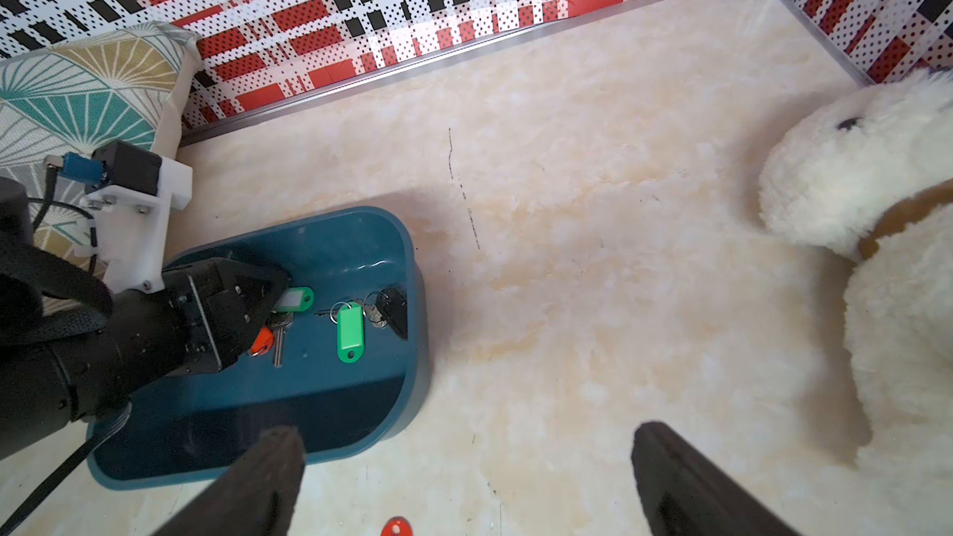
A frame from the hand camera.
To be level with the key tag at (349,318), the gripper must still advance 19.0 cm.
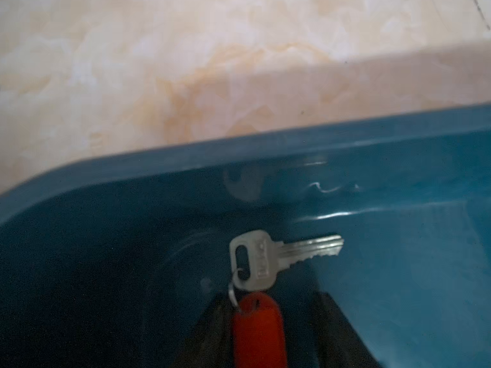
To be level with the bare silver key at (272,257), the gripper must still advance 1.2 cm.
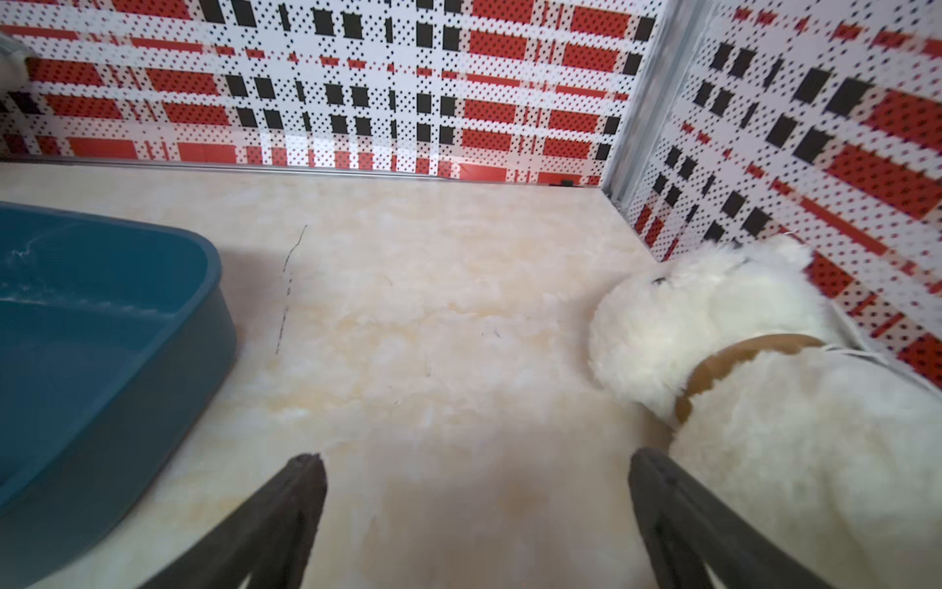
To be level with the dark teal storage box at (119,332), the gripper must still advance 11.7 cm.
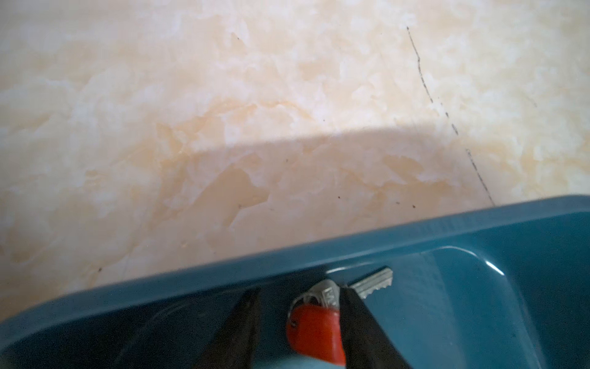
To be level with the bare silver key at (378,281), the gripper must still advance 2.0 cm.
